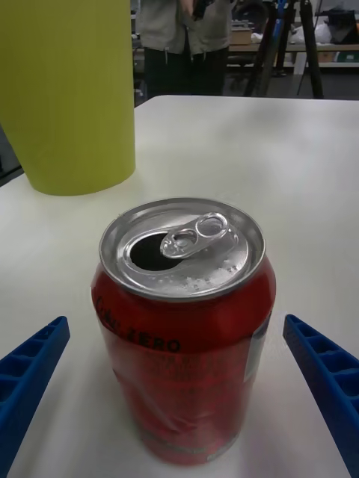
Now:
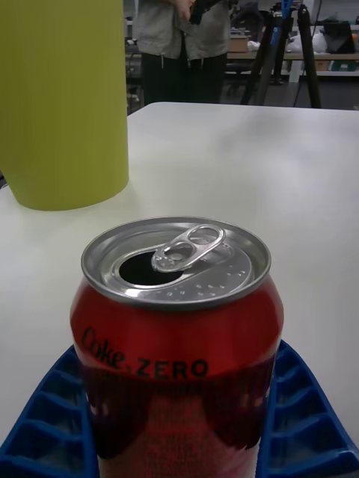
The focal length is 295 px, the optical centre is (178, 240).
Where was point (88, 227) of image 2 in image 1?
[99, 210]
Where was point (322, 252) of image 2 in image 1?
[316, 228]
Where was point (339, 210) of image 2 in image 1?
[334, 192]
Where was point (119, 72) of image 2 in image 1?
[126, 65]
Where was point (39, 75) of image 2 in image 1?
[54, 69]
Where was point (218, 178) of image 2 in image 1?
[220, 165]
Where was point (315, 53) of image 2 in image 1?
[320, 44]
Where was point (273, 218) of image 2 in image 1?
[271, 200]
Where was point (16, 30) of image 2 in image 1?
[34, 28]
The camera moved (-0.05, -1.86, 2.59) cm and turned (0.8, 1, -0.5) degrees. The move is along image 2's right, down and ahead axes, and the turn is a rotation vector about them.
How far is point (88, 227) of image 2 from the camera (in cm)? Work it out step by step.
Same point in image 1: (99, 210)
Lens distortion: small
Corrected for the turn = (99, 210) rotated by (-0.8, -1, 0.5) degrees = (94, 213)
Shift in y = 213 - 227 = -14 px
Pixels from centre = 213 - 240 = -27 px
Depth = (focal length × move down - pixels from centre × move ahead) / shift = (295 × (-1.86) - (-27) × 2.59) / (-14) = (-548.7 - (-69.93)) / (-14) = -478.77 / (-14) = 34.2 cm
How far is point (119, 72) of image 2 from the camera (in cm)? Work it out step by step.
Same point in image 1: (126, 65)
Lens distortion: small
Corrected for the turn = (126, 65) rotated by (-0.8, -1, 0.5) degrees = (123, 70)
Shift in x = 123 - 119 = 4 px, too small to triangulate
Depth by eye ≈ 33.1 cm
